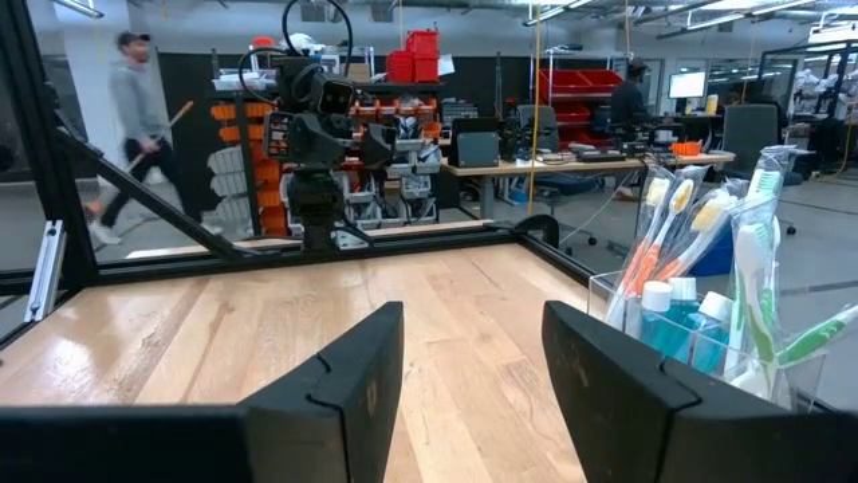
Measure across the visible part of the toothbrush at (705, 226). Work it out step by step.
Actual span ≈ 8.7 cm
Edge pixels: (671, 277), (727, 195)
Span in the image = sqrt((727 - 671)^2 + (277 - 195)^2) = 99 px
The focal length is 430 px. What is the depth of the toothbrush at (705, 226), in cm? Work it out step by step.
Distance from the camera = focal length * actual span / span in the image = 430 * 8.7 / 99 = 37.8 cm
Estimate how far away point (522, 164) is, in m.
2.489
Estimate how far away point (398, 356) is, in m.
0.096
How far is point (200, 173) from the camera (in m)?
3.937
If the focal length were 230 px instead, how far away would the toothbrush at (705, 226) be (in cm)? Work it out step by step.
Distance from the camera = focal length * actual span / span in the image = 230 * 8.7 / 99 = 20.2 cm
